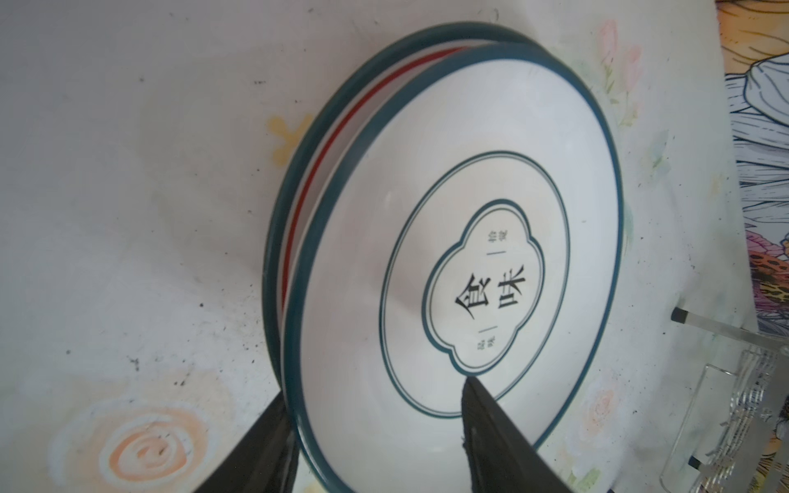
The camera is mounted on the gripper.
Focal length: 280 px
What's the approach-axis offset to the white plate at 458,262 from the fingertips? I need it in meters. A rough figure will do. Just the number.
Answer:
0.05
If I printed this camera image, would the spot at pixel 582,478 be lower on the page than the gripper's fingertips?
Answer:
yes
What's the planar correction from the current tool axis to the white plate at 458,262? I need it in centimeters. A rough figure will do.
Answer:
right: 4 and up: 2
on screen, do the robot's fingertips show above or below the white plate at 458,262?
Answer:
below
